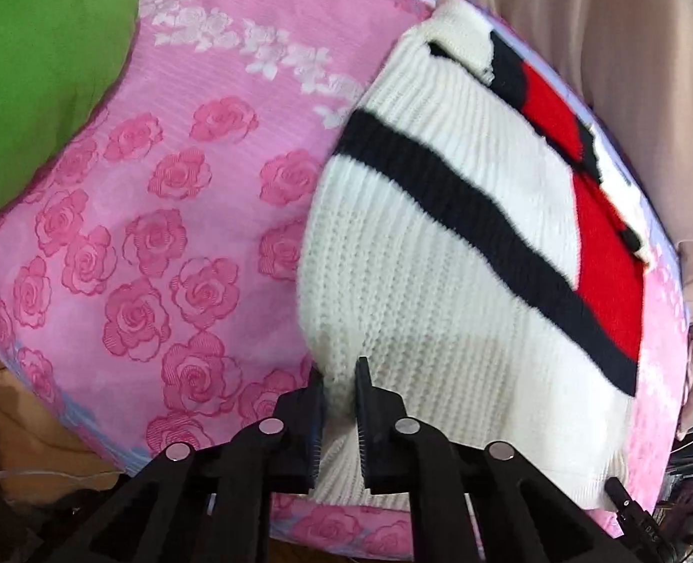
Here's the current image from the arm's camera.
Q: The sweater near (440, 283) vs pixel (237, 225), which is nearer the lens?
A: Pixel (237, 225).
Q: what is distance of pixel (414, 141) to the camera
Answer in millimetres.
A: 161mm.
Q: How far off is pixel (510, 174) from whoever took this picture (millimetres)?
A: 192mm.
Q: Work out how far pixel (117, 88) is from the camera's viewpoint. Answer in millimetres.
A: 114mm.
Q: Say the depth of pixel (516, 101). Answer in millimetres.
A: 226mm.
Q: Estimate the camera's range to pixel (472, 38). Answer in millimetres.
A: 218mm.
